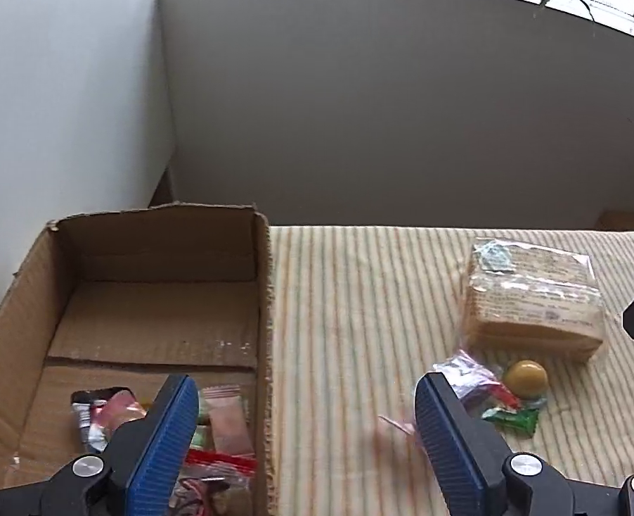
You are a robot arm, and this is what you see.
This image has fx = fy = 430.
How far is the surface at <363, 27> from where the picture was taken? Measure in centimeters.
62.7 cm
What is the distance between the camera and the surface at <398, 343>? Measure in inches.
11.2 in
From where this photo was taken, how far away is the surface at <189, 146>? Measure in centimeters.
75.3 cm
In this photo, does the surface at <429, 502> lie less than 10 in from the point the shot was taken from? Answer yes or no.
Yes
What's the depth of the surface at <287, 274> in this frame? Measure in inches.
13.0 in
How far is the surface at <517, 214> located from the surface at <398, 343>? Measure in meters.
0.732 m
